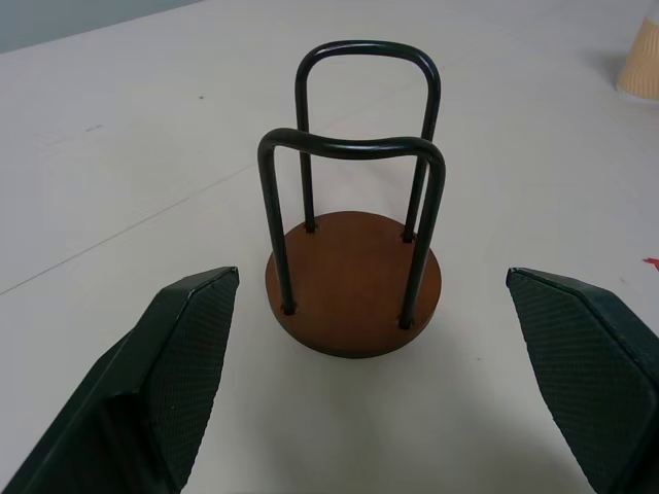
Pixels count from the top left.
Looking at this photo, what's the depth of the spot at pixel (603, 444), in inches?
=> I'd estimate 2.7 inches.
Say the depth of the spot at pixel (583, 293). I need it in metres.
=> Maybe 0.077 metres.
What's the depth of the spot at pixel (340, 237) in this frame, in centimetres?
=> Around 23.6 centimetres.
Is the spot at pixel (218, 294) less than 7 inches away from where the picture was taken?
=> yes
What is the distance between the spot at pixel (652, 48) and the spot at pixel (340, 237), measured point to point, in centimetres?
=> It comes to 36.1 centimetres.
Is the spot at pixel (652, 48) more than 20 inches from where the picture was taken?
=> no
